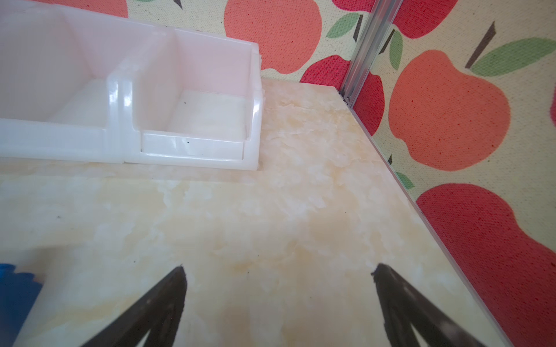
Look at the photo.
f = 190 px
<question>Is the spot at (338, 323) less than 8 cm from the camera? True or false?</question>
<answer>false</answer>
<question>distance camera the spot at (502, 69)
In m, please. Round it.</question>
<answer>0.22 m</answer>
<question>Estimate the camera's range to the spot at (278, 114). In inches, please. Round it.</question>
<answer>13 in</answer>
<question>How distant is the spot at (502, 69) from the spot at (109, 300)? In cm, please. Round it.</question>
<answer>42 cm</answer>
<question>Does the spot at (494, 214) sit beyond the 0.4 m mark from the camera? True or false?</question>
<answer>false</answer>
